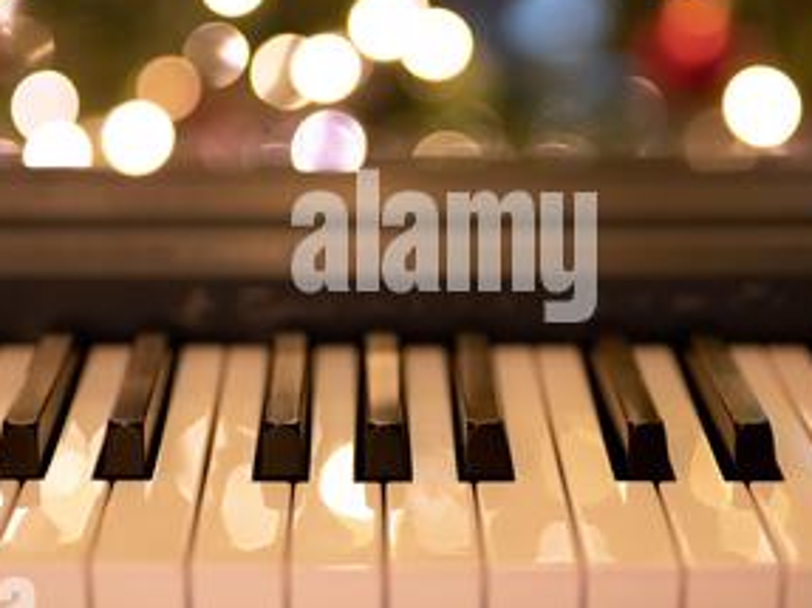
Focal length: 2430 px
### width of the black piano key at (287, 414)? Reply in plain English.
Maybe 12 mm.

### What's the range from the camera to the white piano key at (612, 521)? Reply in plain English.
That's 627 mm.

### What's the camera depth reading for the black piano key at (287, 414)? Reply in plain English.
Around 668 mm.

